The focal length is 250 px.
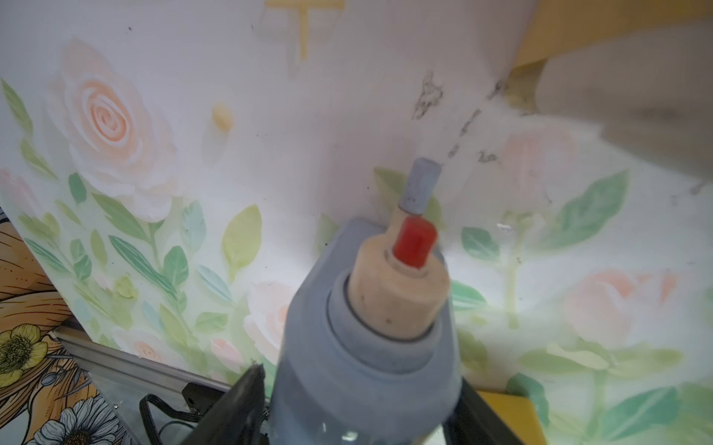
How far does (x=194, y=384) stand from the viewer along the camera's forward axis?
0.896ft

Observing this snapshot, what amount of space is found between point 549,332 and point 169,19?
0.775 ft

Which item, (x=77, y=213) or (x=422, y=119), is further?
(x=77, y=213)

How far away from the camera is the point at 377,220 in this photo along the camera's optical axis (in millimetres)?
130

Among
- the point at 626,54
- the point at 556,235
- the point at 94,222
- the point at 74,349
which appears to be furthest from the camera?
the point at 74,349

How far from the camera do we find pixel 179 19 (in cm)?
11.3

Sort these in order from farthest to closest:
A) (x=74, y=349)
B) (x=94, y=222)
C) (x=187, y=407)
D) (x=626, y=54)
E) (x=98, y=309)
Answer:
1. (x=74, y=349)
2. (x=187, y=407)
3. (x=98, y=309)
4. (x=94, y=222)
5. (x=626, y=54)

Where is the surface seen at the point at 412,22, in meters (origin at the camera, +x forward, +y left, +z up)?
(0.091, -0.023, 0.071)

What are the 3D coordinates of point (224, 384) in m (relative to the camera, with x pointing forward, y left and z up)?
(0.258, 0.130, -0.148)

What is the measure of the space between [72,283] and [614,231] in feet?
1.37

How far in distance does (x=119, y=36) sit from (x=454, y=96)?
16.3 centimetres

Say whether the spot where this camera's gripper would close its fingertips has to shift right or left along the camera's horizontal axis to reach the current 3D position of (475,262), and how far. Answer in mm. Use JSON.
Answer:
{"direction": "right", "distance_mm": 62}

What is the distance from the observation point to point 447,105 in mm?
100

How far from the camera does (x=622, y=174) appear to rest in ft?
0.31

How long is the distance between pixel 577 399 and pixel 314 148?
203 mm

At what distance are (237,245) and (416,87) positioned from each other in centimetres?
13.6

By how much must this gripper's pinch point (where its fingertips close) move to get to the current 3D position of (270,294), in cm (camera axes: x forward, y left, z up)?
(8.3, 5.7, 0.9)

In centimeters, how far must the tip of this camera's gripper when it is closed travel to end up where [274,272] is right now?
9.2

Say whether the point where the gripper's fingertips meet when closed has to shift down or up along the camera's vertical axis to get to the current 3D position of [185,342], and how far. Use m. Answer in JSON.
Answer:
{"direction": "down", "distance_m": 0.049}

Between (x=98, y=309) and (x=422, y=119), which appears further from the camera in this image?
(x=98, y=309)

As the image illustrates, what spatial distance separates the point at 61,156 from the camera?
172 millimetres

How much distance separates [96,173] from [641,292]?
0.32 meters

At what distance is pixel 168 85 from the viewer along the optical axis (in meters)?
0.13

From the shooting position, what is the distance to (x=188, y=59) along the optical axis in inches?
4.72

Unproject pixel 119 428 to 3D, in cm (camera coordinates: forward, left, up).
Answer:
(42.4, 39.4, -31.3)

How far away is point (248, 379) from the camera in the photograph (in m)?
0.08

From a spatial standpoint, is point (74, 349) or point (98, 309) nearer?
point (98, 309)
